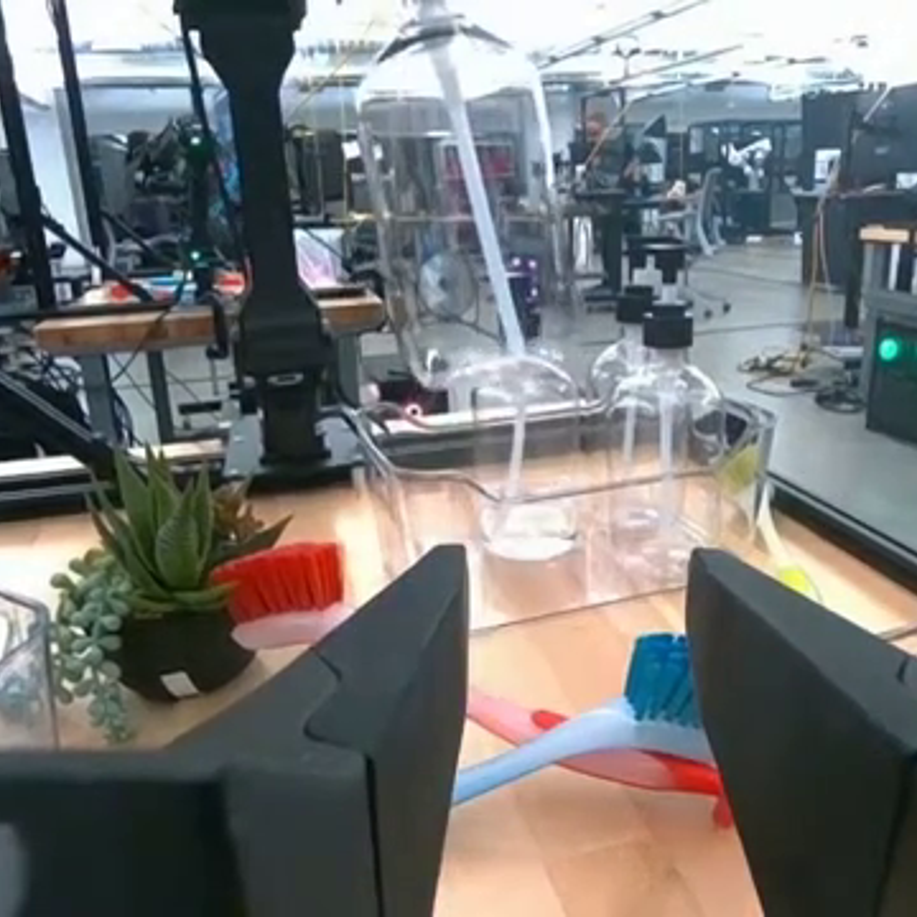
<question>In this photo, which edge of the blue brush at (643, 722) faces toward the red-tipped brush at (286, 599): right or left?</question>
<answer>left</answer>
<question>If the robot pushed the red-tipped brush at (286, 599) sideways toward the blue brush at (643, 722), would it push to the left or right, as seen by the camera?</question>
<answer>right</answer>
